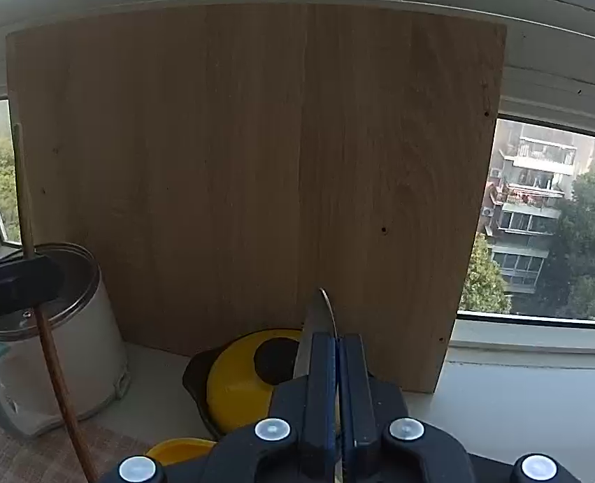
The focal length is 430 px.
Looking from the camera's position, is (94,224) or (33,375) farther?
(94,224)

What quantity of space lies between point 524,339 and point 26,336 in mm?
606

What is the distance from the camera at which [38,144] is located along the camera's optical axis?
1.477 ft

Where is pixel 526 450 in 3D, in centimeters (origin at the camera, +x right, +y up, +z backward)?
(25.5, -24.1, -39.7)

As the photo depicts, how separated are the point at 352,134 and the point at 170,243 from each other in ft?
0.764

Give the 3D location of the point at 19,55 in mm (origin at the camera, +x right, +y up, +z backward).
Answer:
(-339, 219, -404)

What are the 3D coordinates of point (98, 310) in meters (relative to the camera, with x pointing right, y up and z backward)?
(-0.214, -0.074, -0.422)

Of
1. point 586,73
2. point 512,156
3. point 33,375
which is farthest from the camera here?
point 512,156

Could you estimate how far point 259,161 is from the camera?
0.403m

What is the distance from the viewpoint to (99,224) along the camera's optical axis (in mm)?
478

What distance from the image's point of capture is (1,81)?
0.457 metres

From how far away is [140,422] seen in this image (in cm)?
44.0

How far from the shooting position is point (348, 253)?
1.396 feet

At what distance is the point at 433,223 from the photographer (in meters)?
0.393

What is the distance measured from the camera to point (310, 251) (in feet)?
1.419

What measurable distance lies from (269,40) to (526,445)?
1.658 ft

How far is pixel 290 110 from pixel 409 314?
0.241m

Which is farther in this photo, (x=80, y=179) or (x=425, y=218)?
(x=80, y=179)

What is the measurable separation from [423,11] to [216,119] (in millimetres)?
213

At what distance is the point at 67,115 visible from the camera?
1.396 ft

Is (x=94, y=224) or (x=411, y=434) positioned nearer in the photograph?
(x=411, y=434)

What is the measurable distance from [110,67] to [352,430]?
16.98 inches

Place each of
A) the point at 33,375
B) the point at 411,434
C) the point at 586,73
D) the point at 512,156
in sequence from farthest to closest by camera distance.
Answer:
the point at 512,156 > the point at 33,375 > the point at 586,73 > the point at 411,434
